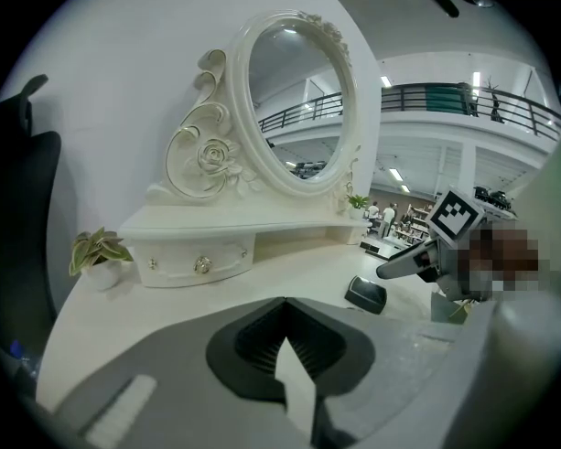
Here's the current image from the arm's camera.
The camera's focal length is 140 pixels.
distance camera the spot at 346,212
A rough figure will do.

Along the camera's viewing axis, the spot at 346,212 is 561 millimetres out.

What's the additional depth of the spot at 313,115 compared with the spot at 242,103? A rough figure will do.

The depth of the spot at 313,115 exceeds that of the spot at 242,103 by 3367 millimetres.

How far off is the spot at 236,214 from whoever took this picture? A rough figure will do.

From the lens, the spot at 236,214 is about 242 millimetres away.

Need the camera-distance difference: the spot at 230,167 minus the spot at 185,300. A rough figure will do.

Compared with the spot at 185,300, the spot at 230,167 is farther from the lens by 122 millimetres.

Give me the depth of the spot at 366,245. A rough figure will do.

From the viewpoint of this photo, the spot at 366,245 is 463 millimetres away.

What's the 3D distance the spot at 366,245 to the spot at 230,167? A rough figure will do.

The Euclidean distance from the spot at 366,245 to the spot at 230,167 measures 508 millimetres.

